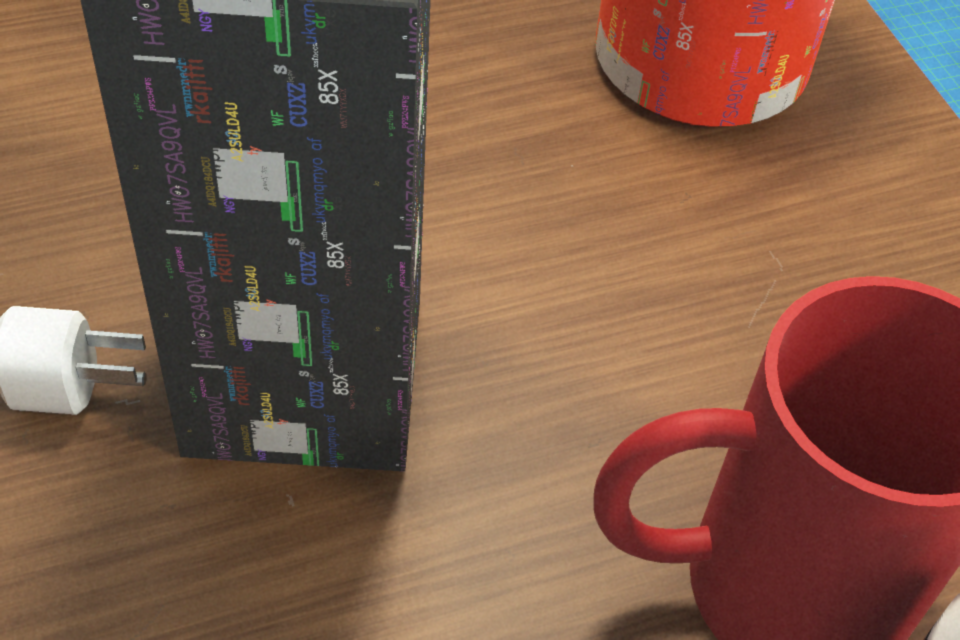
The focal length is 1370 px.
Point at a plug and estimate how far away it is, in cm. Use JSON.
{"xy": [57, 360], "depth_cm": 41.5}
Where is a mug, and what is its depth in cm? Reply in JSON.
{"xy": [794, 503], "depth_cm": 33.7}
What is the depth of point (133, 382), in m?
0.427
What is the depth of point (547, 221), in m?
0.504
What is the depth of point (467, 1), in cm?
57.9
